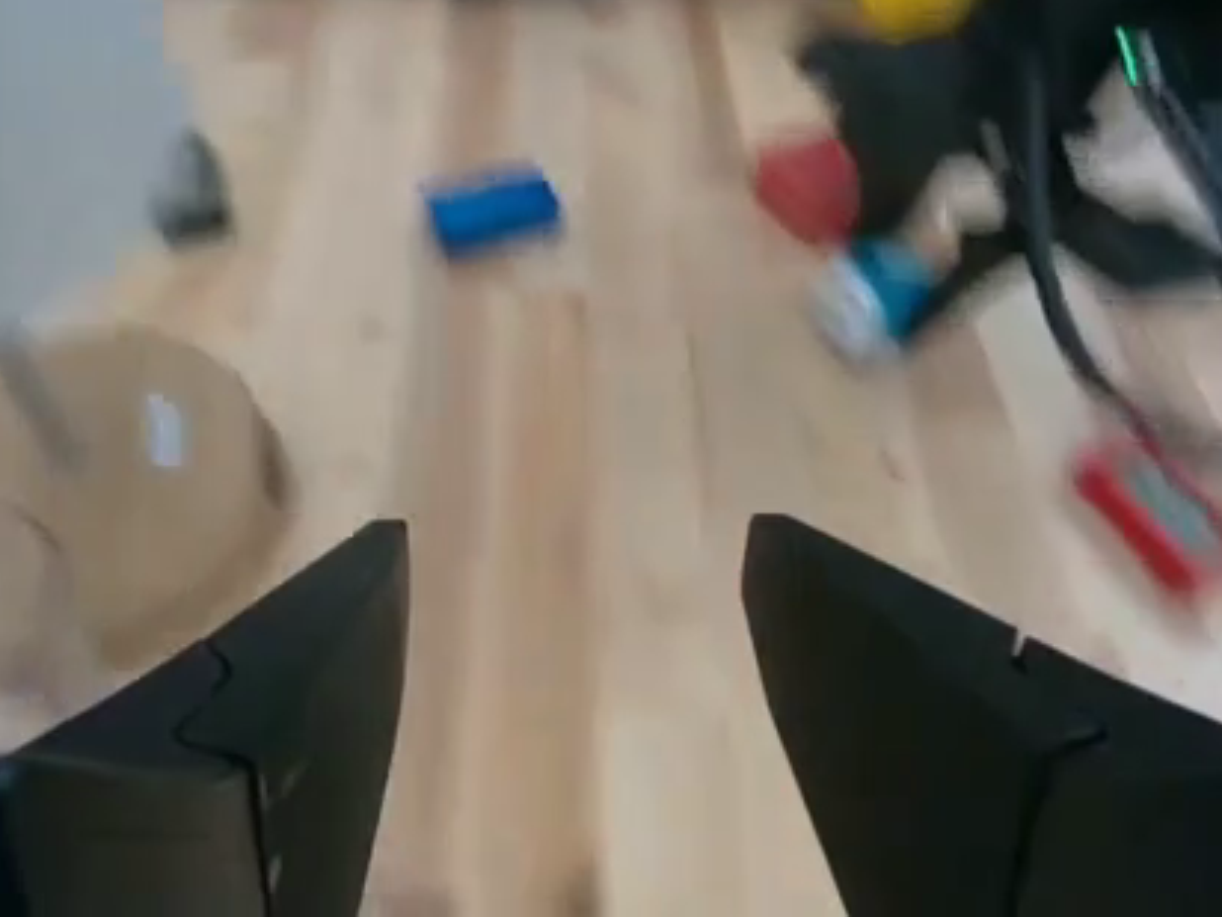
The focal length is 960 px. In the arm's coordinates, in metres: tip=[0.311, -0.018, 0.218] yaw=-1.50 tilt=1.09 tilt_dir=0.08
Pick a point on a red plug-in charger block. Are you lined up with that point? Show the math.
Red plug-in charger block: pixel (1190, 544)
Going straight down, the gripper lands: below the picture
Offset right in the picture ≈ 0.241 m
Offset up in the picture ≈ 0.137 m
Picture right, in the arm's axes = (cos(yaw), sin(yaw)) = (cos(-1.50), sin(-1.50)) = (0.071, -0.997)
Picture up, in the arm's axes = (-sin(yaw), cos(yaw)) = (0.997, 0.071)
Move = offset right * picture right + offset up * picture up = 0.241 * (0.071, -0.997) + 0.137 * (0.997, 0.071) = (0.154, -0.231) m
Goal = tip + move = (0.311, -0.018) + (0.154, -0.231) = (0.465, -0.249) m
Distance to move = sqrt(0.154^2 + (-0.231)^2) = 0.278 m
Lined up (within 0.02 m)? 0.278 >= 0.02, so no
